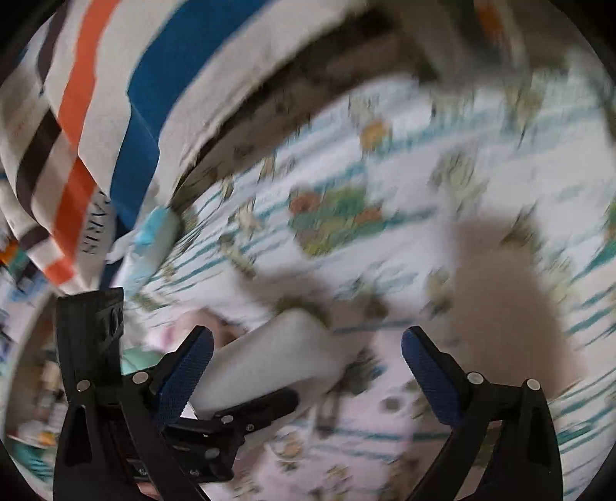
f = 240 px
Prompt: In this image, which is closer: point (158, 219) or point (447, 203)?
Response: point (447, 203)

Prompt: Point (226, 337) or point (392, 267): which one is nearer the camera?
Response: point (392, 267)

Prompt: Is the cat-print cloth at (423, 173) or point (349, 108) the nearer one?
Response: cat-print cloth at (423, 173)

